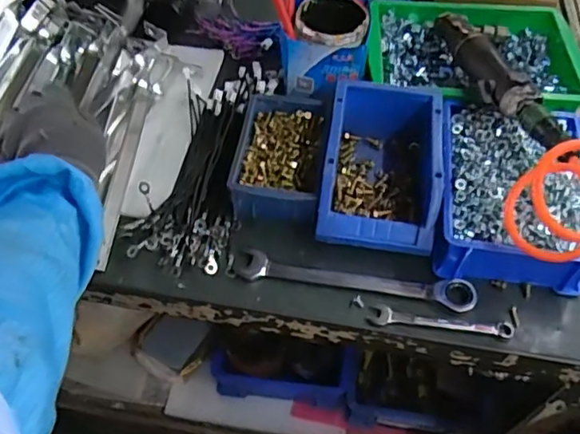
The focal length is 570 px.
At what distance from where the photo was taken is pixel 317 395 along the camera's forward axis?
34.30 inches

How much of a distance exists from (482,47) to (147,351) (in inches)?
25.76

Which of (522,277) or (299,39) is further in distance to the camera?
(299,39)

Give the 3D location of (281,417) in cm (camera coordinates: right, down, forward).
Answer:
(-1.3, 31.2, 88.5)

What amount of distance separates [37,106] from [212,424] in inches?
22.69

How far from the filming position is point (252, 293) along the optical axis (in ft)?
1.798

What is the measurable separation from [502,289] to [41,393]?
0.424 m

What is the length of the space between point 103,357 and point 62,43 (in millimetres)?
506

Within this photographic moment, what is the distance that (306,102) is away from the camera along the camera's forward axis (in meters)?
0.652

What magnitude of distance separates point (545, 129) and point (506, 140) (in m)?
0.050

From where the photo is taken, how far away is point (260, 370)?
2.620 feet

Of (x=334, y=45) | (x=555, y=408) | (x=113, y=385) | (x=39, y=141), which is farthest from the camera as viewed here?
(x=113, y=385)

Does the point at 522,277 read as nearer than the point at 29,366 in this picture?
No

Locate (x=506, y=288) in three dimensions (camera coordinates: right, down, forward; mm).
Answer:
(211, 70, 556)

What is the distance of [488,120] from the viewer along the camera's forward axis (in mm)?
603

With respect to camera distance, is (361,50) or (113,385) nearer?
(361,50)

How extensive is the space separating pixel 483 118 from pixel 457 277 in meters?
0.178

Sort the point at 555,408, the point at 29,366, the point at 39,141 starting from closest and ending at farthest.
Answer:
the point at 29,366 → the point at 39,141 → the point at 555,408

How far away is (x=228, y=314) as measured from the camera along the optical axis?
53.9cm

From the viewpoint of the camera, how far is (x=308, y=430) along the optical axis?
876 millimetres

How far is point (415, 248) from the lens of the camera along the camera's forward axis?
548 mm

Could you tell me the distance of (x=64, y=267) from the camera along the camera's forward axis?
388mm

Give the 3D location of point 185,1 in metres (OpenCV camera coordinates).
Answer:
(-0.137, -0.284, 0.751)
